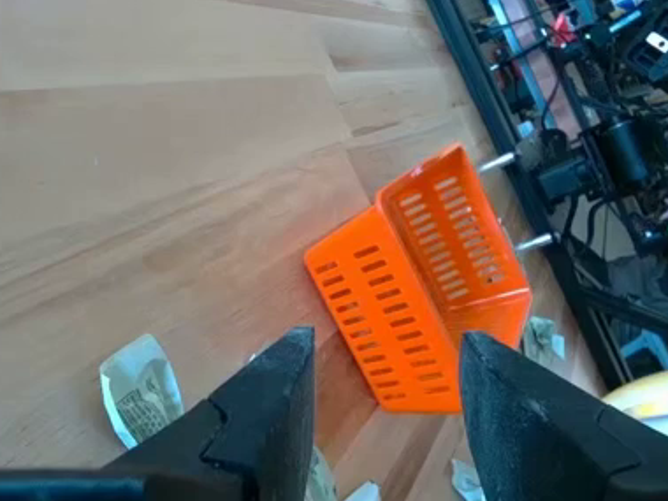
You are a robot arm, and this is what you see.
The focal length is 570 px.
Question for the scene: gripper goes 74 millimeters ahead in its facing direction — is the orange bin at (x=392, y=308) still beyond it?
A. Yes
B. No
A
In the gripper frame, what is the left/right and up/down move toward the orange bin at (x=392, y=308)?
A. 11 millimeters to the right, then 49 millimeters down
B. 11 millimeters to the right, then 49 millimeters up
A
